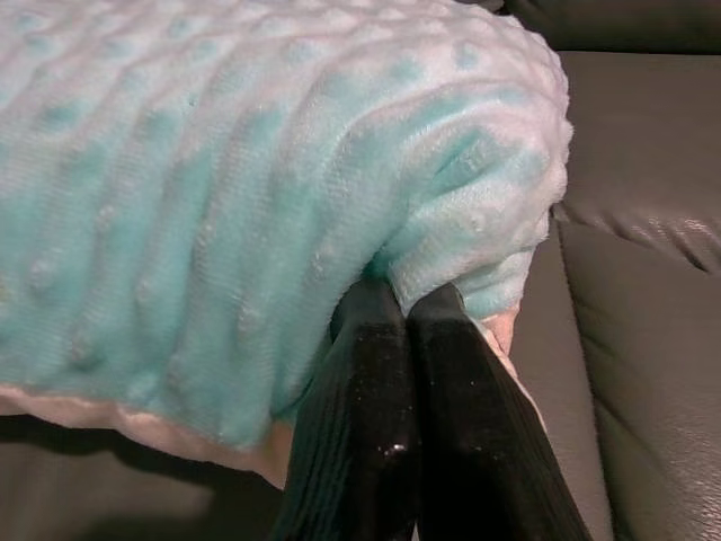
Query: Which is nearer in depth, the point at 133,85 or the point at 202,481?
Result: The point at 133,85.
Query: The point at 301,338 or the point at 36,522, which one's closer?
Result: The point at 301,338.
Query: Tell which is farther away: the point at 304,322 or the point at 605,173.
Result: The point at 605,173.
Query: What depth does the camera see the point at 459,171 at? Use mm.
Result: About 93 millimeters.
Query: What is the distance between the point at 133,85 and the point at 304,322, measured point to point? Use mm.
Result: About 72 millimeters.
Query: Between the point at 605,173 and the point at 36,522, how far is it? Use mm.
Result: About 343 millimeters.
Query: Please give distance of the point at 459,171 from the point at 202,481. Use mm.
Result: About 130 millimeters.
